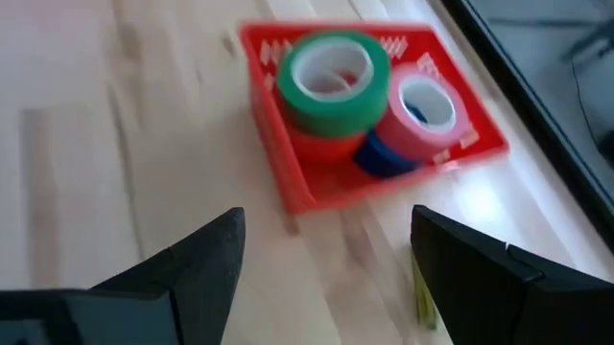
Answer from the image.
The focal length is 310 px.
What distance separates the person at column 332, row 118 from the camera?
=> Person not visible
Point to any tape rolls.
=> column 334, row 79
